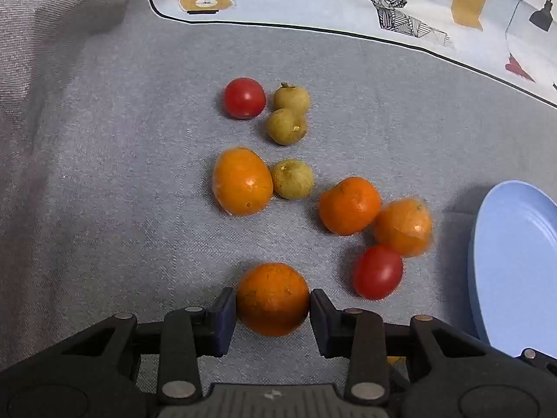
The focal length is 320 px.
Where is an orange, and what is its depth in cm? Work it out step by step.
Location: (272, 299)
Opposite edges: (272, 262), (272, 336)
Size in pixels = 336 - 262 = 74 px
True size ≈ 3.5 cm
Depth = focal length × true size / size in pixels = 320 × 3.5 / 74 = 15.1 cm
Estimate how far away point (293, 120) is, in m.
0.211
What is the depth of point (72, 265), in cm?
16.3
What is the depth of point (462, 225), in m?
0.233
